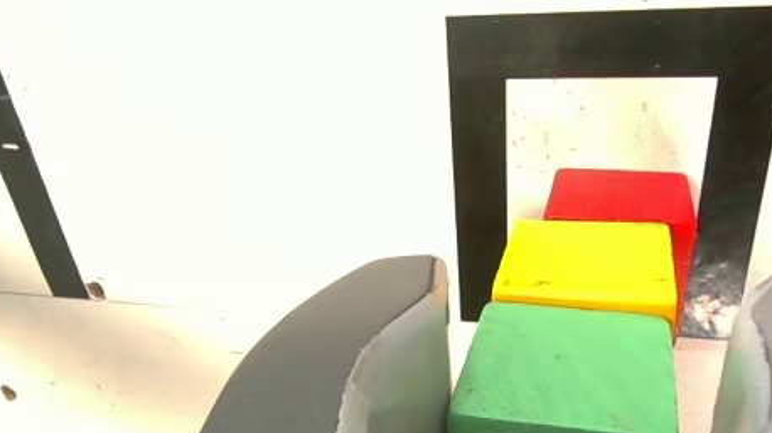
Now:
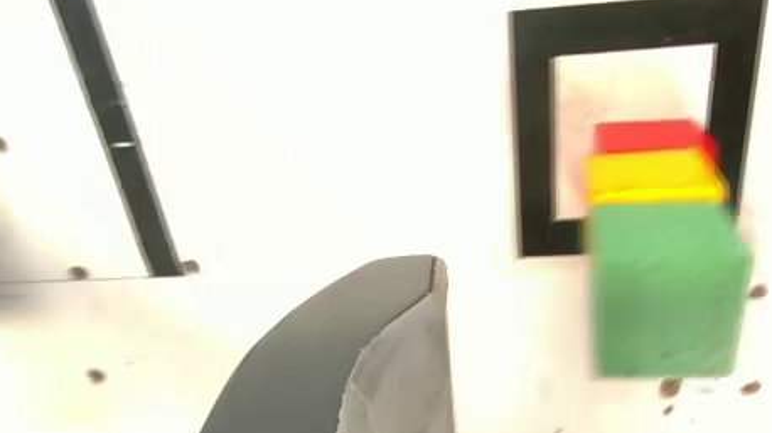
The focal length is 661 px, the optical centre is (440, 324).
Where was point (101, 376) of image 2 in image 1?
[14, 393]
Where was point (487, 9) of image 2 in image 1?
[421, 12]
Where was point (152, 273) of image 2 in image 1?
[54, 292]
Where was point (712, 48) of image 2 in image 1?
[714, 81]
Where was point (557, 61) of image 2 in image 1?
[511, 84]
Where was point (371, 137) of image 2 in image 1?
[285, 161]
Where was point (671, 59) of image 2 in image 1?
[660, 93]
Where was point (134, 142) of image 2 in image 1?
[22, 144]
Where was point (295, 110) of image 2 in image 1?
[196, 122]
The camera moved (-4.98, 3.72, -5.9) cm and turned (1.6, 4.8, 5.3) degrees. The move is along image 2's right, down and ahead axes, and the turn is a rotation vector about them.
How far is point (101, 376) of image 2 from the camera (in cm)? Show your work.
Same point in image 1: (14, 393)
Lens distortion: small
Corrected for the turn = (14, 393) rotated by (-1.6, -4.8, -5.3) degrees = (-61, 461)
Disparity in x = -61 - 101 = -162 px
Pixels from centre = -61 - 440 = -501 px
Depth = (focal length × move right - pixels from centre × move ahead) / disparity = (661 × (-4.98) - (-501) × (-5.9)) / (-162) = (-3291.78 - 2955.9) / (-162) = -6247.68 / (-162) = 38.6 cm
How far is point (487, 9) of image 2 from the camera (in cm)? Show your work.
Same point in image 1: (421, 12)
Lens distortion: small
Corrected for the turn = (421, 12) rotated by (-1.6, -4.8, -5.3) degrees = (338, 38)
Disparity in x = 338 - 487 = -149 px
Pixels from centre = 338 - 440 = -102 px
Depth = (focal length × move right - pixels from centre × move ahead) / disparity = (661 × (-4.98) - (-102) × (-5.9)) / (-149) = (-3291.78 - 601.8) / (-149) = -3893.58 / (-149) = 26.1 cm
